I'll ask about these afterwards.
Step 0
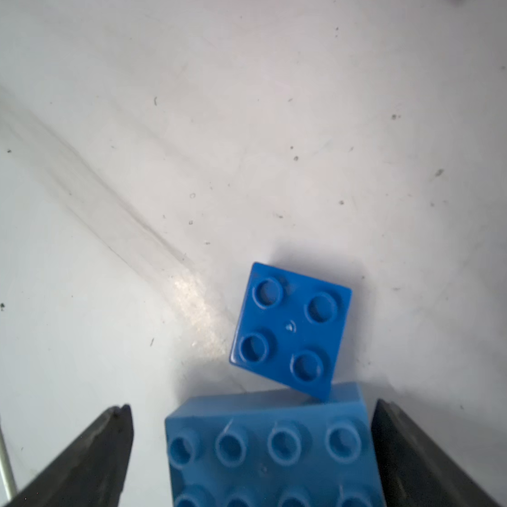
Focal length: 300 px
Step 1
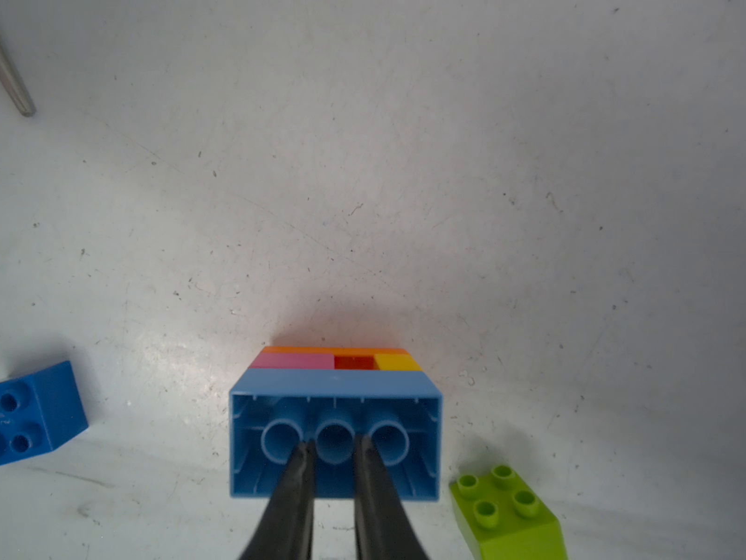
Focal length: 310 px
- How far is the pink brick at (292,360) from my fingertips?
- Distance from the claw tips to the pink brick at (292,360) is estimated at 39 mm.
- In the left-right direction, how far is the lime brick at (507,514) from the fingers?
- Laterally, the lime brick at (507,514) lies away from the gripper tips by 69 mm right.
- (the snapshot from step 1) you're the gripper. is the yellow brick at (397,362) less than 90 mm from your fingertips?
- yes
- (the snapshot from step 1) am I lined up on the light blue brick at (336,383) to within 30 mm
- yes
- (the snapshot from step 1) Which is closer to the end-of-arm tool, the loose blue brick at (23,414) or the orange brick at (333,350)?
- Between the loose blue brick at (23,414) and the orange brick at (333,350), the closer to the fingers is the orange brick.
